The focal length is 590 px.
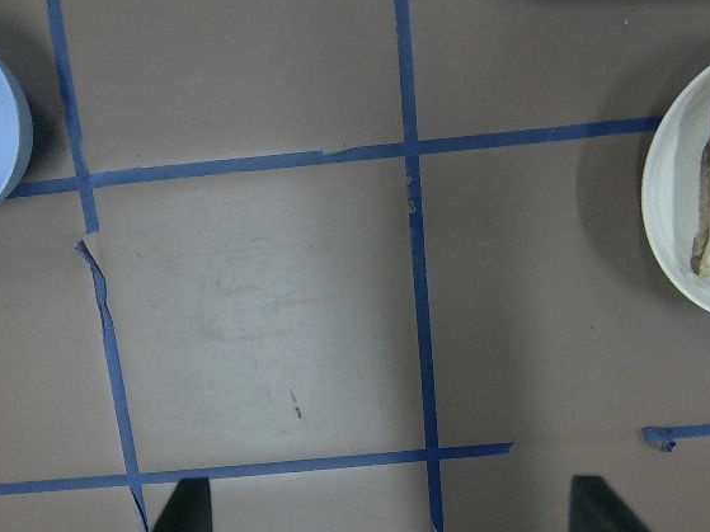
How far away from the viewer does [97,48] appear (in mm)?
415

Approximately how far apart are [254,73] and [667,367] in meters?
0.381

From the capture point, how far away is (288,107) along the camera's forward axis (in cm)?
42.4

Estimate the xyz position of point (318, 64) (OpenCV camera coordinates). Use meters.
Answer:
(-0.026, -0.143, 0.419)

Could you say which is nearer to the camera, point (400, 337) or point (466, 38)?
point (466, 38)

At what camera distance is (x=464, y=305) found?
44.8 centimetres

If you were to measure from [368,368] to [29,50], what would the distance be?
0.338 meters

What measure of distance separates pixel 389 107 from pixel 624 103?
0.548 ft

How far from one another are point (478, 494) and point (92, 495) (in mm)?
313

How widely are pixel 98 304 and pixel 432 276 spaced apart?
255 millimetres

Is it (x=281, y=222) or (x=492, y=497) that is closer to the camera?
(x=281, y=222)

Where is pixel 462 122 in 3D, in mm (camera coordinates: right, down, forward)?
(77, -103, 427)

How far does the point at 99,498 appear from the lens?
469 mm

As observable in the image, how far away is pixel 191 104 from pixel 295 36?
8.8 cm

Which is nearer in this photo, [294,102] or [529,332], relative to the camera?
[294,102]

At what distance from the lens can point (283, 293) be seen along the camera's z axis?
0.445 m

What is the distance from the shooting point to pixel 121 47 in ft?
1.363

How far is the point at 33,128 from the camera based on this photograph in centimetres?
42.3

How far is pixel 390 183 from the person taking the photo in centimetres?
43.3

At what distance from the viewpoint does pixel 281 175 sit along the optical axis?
431 millimetres

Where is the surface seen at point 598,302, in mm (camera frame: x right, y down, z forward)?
(184, 28, 450)
